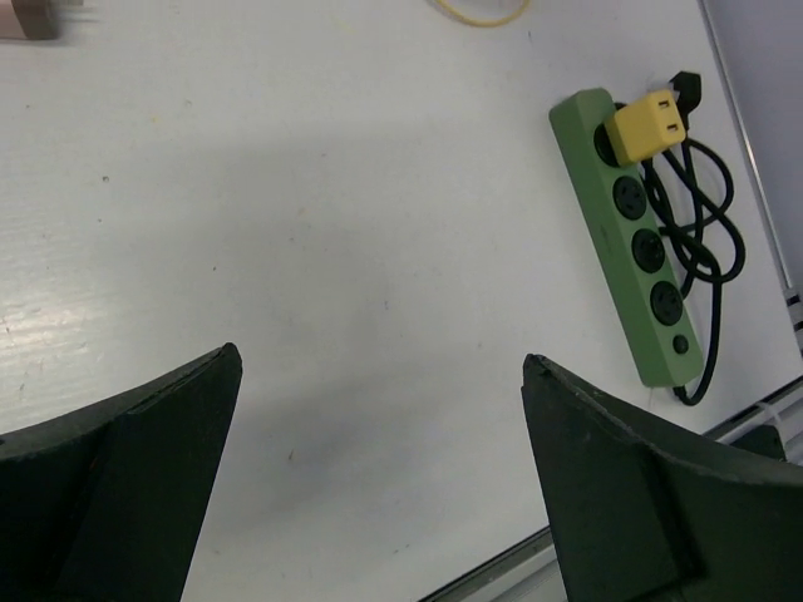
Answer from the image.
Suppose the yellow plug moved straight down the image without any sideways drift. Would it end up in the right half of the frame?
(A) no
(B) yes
B
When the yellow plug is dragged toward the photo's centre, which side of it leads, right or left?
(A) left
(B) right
A
